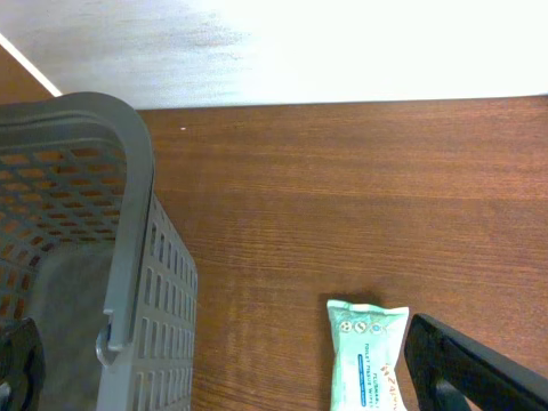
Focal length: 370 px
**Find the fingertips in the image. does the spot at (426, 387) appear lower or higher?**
The spot at (426, 387) is lower in the image.

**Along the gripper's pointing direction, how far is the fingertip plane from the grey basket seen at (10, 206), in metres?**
0.305 metres along the approach axis.

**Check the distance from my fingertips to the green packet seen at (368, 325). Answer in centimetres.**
Distance is 35.0 centimetres.

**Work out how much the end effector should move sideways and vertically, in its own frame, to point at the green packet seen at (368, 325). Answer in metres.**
The gripper should go 0.152 metres right and 0.217 metres down.

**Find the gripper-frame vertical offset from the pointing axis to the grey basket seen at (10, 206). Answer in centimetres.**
In the tool frame, the vertical correction needed to align with the grey basket seen at (10, 206) is 11.2 centimetres down.

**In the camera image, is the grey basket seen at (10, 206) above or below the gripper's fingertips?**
In the camera image, the grey basket seen at (10, 206) is above the gripper's fingertips.

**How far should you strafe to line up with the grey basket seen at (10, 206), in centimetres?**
From here, 24.6 centimetres left.

